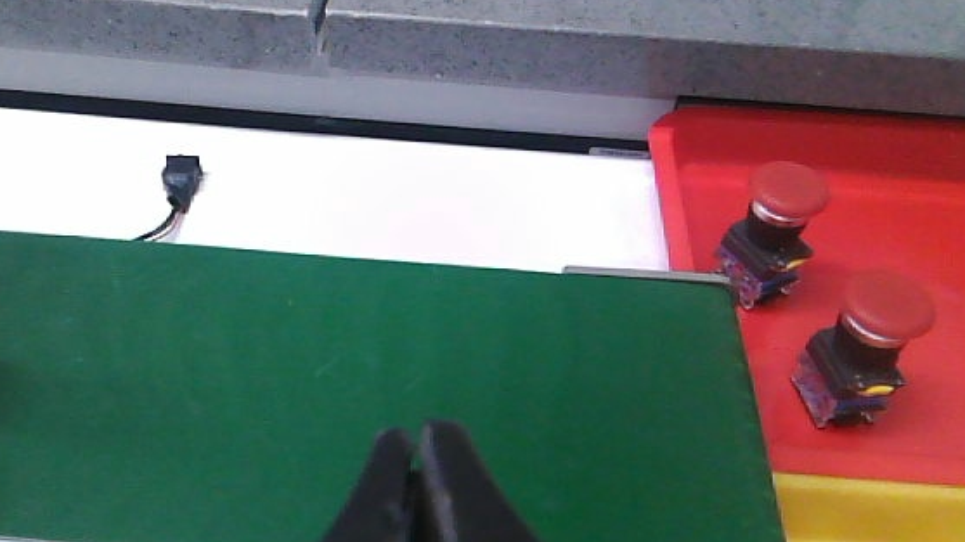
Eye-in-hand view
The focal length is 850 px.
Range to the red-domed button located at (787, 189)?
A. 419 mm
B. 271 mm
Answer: A. 419 mm
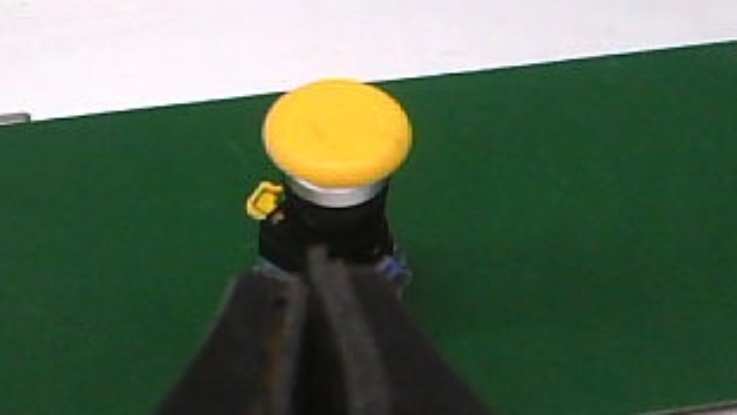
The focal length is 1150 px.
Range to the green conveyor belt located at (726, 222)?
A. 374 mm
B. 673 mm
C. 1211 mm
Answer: A. 374 mm
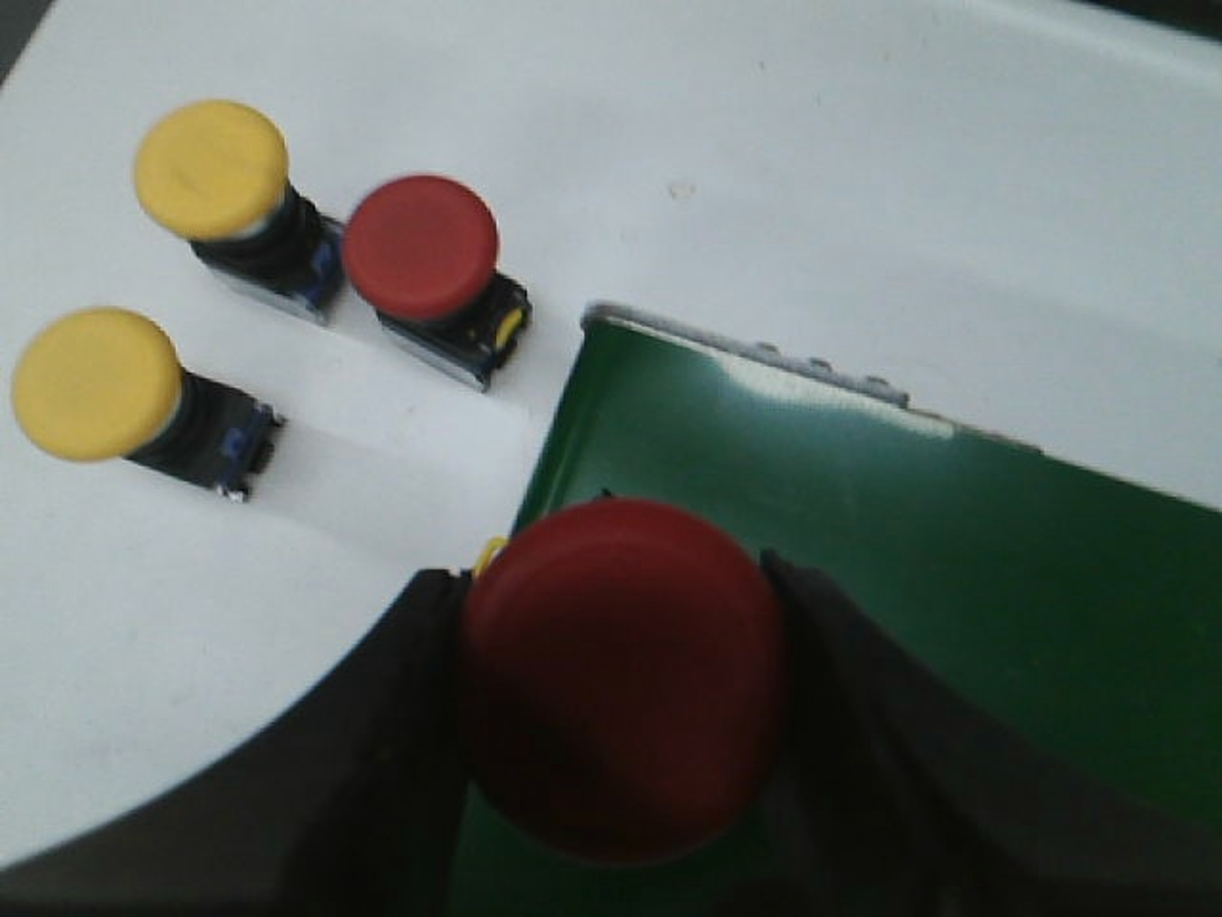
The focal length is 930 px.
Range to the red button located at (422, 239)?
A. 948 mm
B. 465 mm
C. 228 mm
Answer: C. 228 mm
